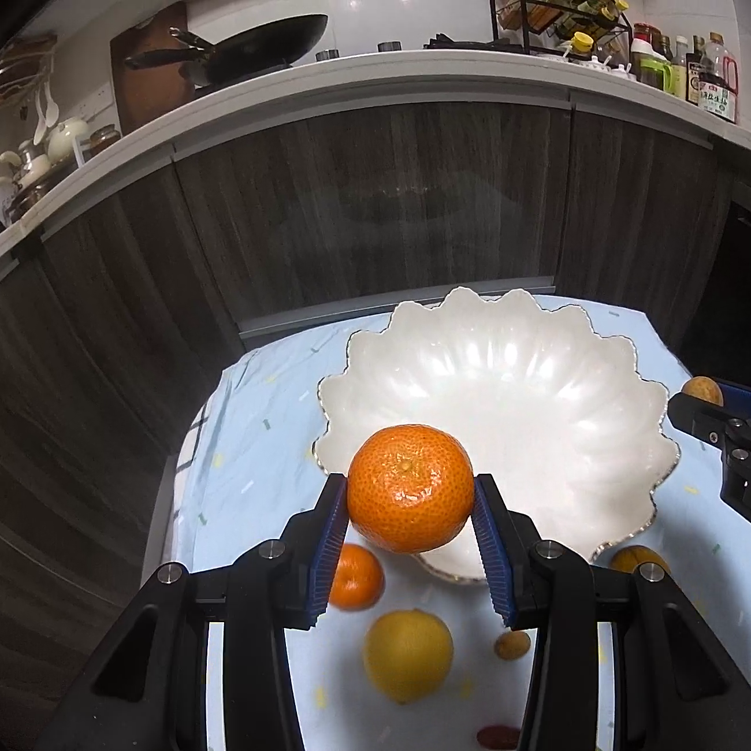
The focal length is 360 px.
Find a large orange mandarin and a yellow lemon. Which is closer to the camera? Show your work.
Large orange mandarin: pixel (411, 487), depth ~ 10.3 cm
Yellow lemon: pixel (408, 655), depth ~ 15.6 cm
Compare the depths: 10.3 < 15.6
Closer: large orange mandarin
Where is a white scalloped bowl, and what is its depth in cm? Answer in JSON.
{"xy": [506, 370], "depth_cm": 35.2}
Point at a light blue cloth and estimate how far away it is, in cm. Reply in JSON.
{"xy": [252, 439], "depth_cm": 32.5}
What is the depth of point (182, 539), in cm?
24.8
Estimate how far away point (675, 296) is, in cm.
64.4
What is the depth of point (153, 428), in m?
0.728
